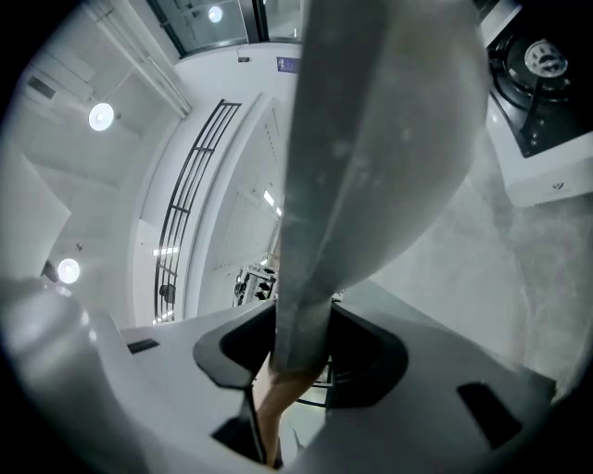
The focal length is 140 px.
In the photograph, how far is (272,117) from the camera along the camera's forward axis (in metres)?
2.742

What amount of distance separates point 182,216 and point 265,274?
79.26 inches

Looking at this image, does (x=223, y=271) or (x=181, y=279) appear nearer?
(x=181, y=279)

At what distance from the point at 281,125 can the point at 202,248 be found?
3.356 metres

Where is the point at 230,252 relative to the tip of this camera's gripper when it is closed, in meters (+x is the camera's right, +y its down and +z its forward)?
(-1.751, 0.386, 3.276)

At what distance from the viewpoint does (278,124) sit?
2.970m

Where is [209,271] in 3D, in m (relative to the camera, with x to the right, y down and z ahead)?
(-1.823, 0.752, 2.551)

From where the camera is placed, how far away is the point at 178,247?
2287 millimetres

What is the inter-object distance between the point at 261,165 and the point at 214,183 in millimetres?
1701

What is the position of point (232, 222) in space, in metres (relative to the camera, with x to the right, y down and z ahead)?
(-1.519, -0.291, 3.018)

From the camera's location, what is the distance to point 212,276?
2713mm

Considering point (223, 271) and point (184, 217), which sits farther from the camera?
point (223, 271)

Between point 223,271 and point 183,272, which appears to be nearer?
point 183,272

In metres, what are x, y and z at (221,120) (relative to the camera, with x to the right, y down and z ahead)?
(-1.660, -2.493, 2.301)

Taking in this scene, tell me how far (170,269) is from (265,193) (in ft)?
10.971

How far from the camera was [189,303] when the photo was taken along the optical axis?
2.179 meters

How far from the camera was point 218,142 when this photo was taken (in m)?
2.271

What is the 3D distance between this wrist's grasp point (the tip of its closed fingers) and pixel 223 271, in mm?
3799

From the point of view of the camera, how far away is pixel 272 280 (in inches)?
85.49

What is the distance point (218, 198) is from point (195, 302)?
2.033 metres

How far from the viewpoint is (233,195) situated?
2.686 meters

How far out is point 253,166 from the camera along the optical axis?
3.037 m

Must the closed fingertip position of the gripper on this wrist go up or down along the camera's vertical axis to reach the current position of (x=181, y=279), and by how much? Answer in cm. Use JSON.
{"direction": "down", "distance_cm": 77.1}

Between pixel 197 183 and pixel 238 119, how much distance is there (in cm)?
148.8
